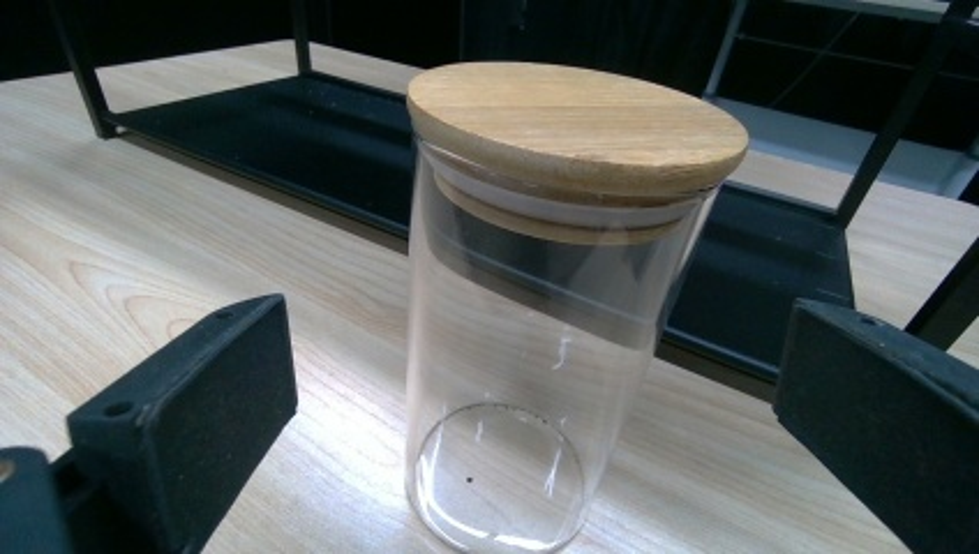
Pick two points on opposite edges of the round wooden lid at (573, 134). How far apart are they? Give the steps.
Physical size ≈ 5.7 cm
Endpoints: (410, 104), (735, 165)
Size in pixels = √((735 - 410)² + (165 - 104)²) = 331 px
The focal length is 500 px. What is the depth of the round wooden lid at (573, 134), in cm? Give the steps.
Distance from the camera = focal length × physical size / size in pixels = 500 × 5.7 / 331 = 8.6 cm
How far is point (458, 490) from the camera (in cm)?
13.4
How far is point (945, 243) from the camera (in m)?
0.366
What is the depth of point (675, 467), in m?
0.183
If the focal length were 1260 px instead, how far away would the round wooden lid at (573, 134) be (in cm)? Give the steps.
Distance from the camera = focal length × physical size / size in pixels = 1260 × 5.7 / 331 = 21.7 cm
